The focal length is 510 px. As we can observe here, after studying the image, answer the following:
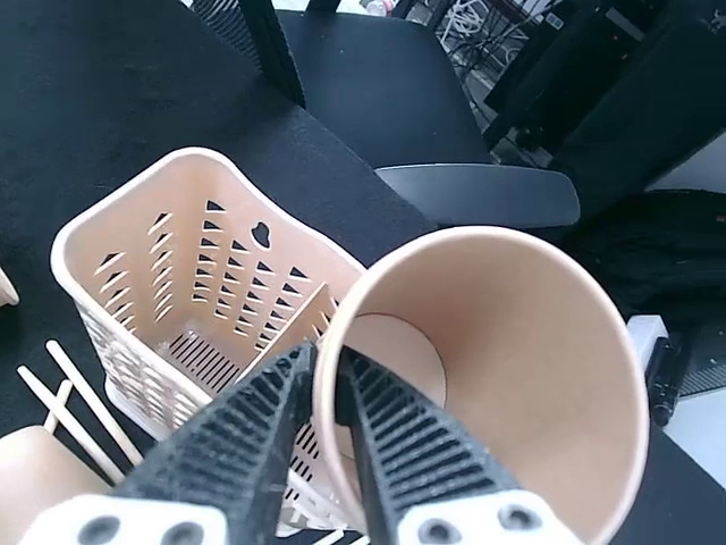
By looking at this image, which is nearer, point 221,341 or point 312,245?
point 312,245

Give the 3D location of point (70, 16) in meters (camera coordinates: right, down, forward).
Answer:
(-0.217, -0.189, 0.392)

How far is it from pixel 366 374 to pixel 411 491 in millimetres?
34

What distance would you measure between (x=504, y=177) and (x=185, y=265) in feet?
1.059

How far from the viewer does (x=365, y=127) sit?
68.8cm

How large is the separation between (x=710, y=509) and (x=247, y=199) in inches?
16.34

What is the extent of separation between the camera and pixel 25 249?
0.311 metres

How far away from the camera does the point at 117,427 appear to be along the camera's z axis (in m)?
0.288

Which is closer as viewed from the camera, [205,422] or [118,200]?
[205,422]

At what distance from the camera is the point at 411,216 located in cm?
41.1

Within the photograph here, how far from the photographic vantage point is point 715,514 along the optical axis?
0.386 metres

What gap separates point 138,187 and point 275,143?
0.216m

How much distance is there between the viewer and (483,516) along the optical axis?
7.6 cm

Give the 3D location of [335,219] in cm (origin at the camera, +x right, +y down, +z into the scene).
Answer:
(-1.6, -3.4, 38.7)

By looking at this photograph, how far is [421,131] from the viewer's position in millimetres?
720

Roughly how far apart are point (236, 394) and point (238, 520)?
32 millimetres

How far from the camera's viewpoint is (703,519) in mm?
381

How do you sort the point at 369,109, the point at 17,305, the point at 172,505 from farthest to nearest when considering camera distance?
the point at 369,109 → the point at 17,305 → the point at 172,505

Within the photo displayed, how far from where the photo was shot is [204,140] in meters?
0.382

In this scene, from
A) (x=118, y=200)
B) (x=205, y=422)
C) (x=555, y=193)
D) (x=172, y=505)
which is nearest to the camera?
(x=172, y=505)

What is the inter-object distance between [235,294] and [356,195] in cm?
15.7

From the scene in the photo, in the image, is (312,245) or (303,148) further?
(303,148)

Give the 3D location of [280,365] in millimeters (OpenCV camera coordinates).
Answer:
(-17, 23, 119)
